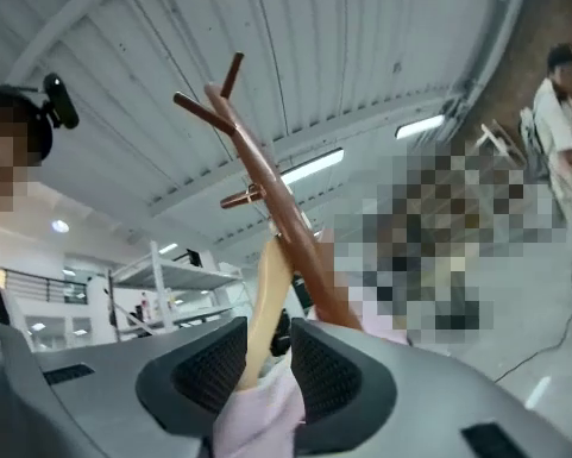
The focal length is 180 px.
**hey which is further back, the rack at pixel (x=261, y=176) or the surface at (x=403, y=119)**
The surface at (x=403, y=119) lies farther out.

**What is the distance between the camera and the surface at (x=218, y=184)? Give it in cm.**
I'd estimate 197.2 cm.

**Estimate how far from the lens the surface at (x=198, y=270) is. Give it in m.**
The depth is 1.662 m.

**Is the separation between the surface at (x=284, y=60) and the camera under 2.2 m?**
Yep

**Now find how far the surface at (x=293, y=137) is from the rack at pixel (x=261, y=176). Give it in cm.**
It's about 210.5 cm.

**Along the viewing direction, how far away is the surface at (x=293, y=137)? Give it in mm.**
It's 2019 mm away.

